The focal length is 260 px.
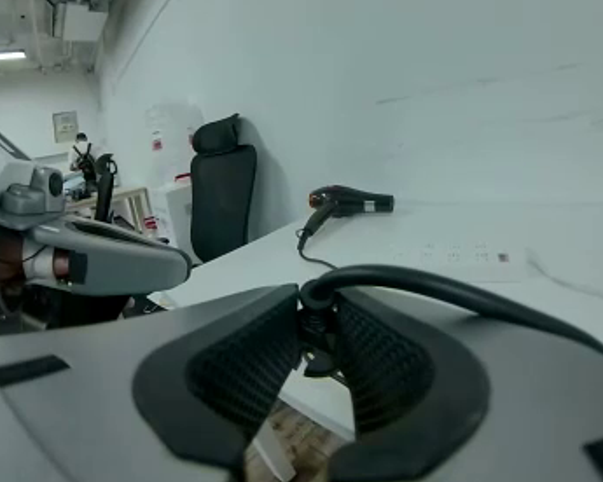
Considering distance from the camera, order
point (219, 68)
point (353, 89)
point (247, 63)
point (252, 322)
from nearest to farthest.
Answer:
point (252, 322) < point (353, 89) < point (247, 63) < point (219, 68)

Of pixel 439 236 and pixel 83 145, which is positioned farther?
pixel 83 145

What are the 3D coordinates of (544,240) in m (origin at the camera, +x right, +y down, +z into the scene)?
(0.426, 0.028, 0.372)

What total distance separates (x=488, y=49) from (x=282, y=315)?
0.687m

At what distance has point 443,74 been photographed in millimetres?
503

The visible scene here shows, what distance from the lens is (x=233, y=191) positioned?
110.9cm

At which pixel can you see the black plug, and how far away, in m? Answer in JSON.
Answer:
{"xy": [313, 336], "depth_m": 0.121}

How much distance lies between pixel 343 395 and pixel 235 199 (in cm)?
95.8

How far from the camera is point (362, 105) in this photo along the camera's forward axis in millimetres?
690

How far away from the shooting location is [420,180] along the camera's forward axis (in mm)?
669

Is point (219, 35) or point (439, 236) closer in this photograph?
point (439, 236)

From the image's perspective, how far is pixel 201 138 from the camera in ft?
3.959

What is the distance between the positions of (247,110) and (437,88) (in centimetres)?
81.8

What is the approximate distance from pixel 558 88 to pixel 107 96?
16.508 feet

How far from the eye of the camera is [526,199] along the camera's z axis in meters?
0.501

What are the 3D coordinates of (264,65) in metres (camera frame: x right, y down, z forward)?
(-0.161, -0.681, 0.889)

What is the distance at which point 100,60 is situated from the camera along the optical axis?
329.5 cm

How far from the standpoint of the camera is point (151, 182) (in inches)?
97.00
